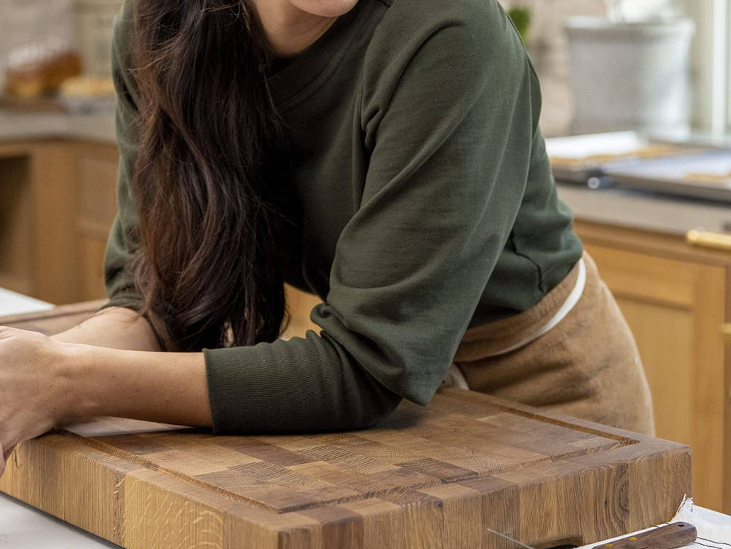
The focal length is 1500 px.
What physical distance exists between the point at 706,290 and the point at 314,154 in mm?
1287

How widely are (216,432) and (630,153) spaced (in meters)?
1.87

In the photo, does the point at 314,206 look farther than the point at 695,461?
No

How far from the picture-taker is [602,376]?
171 cm

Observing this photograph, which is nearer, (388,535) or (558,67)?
(388,535)

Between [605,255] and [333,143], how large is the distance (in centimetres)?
142

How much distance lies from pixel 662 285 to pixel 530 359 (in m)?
1.17

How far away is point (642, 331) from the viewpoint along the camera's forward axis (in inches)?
112

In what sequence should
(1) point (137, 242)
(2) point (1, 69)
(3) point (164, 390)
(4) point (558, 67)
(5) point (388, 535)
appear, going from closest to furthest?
(5) point (388, 535)
(3) point (164, 390)
(1) point (137, 242)
(4) point (558, 67)
(2) point (1, 69)

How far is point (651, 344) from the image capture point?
283 centimetres

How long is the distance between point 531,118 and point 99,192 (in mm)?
2735

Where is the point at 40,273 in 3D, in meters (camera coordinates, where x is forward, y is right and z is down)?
(4.27, -0.93, 0.00)

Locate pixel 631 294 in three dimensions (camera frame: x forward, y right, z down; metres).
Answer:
(2.85, 0.50, 0.04)

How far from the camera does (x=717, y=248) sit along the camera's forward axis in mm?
2634

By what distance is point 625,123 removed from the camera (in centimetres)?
349

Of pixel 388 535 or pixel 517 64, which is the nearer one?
pixel 388 535

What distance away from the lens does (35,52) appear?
4.52 metres

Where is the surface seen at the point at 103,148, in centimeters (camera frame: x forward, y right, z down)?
(403, -71, -34)

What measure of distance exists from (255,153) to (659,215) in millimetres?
1329

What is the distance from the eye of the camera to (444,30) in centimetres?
142

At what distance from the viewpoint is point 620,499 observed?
1.29 meters

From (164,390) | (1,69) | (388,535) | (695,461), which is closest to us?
(388,535)

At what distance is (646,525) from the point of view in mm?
1323
